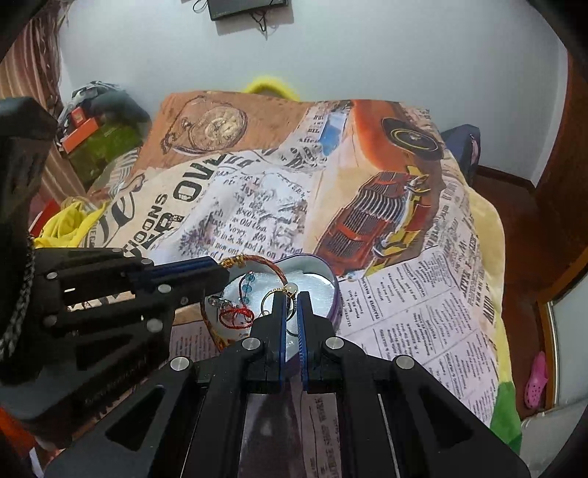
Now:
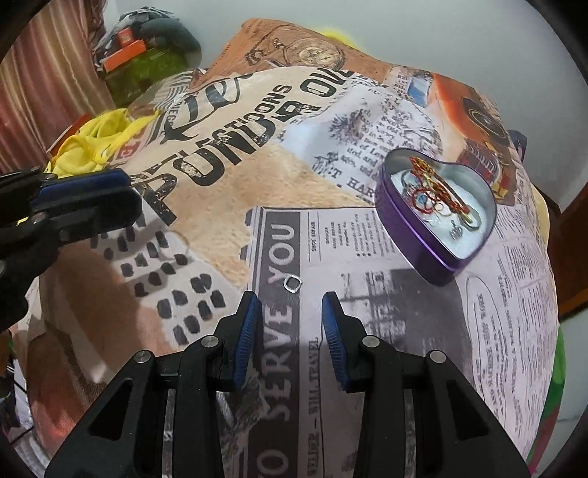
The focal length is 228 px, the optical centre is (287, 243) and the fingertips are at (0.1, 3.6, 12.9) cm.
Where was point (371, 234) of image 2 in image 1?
[209, 346]
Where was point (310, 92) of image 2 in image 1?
[180, 199]
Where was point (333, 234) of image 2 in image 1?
[180, 348]
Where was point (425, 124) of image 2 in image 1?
[290, 197]
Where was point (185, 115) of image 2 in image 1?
[100, 236]
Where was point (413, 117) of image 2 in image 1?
[277, 193]
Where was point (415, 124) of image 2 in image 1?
[276, 203]
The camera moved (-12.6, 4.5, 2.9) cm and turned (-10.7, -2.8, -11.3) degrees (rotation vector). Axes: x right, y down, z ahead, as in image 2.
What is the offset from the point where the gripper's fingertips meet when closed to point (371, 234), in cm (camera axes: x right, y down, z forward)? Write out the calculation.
Same point in image 1: (209, 346)
Lens distortion: too large to triangulate
Depth by eye ~ 15.1 cm
Right of the camera ~ 5.9 cm
Down from the camera ~ -0.6 cm
Offset = (right, down, depth) - fingertips = (5.9, -0.6, 15.1) - (0.1, 3.6, 12.9) = (5.8, -4.2, 2.2) cm
Between the fingers? no
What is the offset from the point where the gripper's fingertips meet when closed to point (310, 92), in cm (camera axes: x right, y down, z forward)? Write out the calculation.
Same point in image 1: (180, 199)
Lens distortion: too large to triangulate
Depth by eye ~ 21.1 cm
Right of the camera ~ 2.6 cm
Down from the camera ~ -16.6 cm
Offset = (right, down, depth) - fingertips = (2.6, -16.6, 21.1) - (0.1, 3.6, 12.9) = (2.5, -20.2, 8.2) cm
Between the fingers? no
